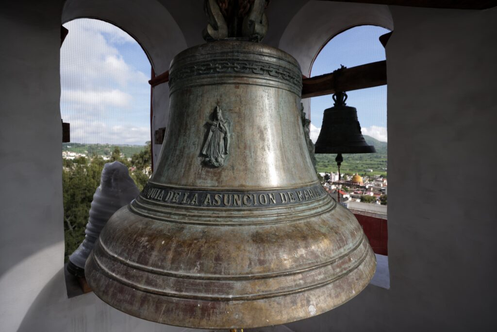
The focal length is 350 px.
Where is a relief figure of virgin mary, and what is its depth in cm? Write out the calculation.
Position in the image: (216, 140)
Edge pixels: (213, 166), (219, 106)
Size in the image = sqrt((219 - 213)^2 + (166 - 106)^2) = 60 px
Physical size: about 24.7 cm
Depth = focal length * physical size / size in the image = 350 * 24.7 / 60 = 144.1 cm
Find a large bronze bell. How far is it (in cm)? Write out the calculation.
Position in the image: (341, 130)
Edge pixels: (333, 95), (347, 152)
Size in the image = sqrt((347 - 333)^2 + (152 - 95)^2) = 59 px
Physical size: about 53.1 cm
Depth = focal length * physical size / size in the image = 350 * 53.1 / 59 = 315.0 cm
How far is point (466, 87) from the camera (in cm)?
225.4
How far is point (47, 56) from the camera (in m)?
2.605
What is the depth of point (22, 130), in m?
2.496
